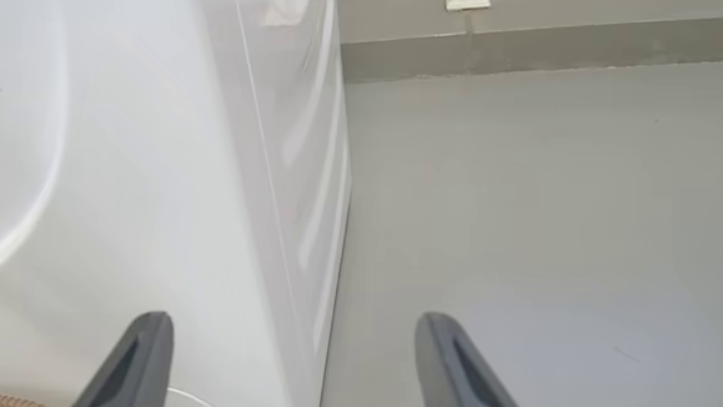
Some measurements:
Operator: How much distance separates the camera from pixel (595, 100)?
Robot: 35.1in
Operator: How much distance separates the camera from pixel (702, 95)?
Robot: 34.4in
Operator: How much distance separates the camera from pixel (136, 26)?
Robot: 9.8in
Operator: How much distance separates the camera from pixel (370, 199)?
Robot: 30.1in
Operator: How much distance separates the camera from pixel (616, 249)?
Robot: 26.0in
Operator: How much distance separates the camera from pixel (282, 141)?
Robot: 15.1in
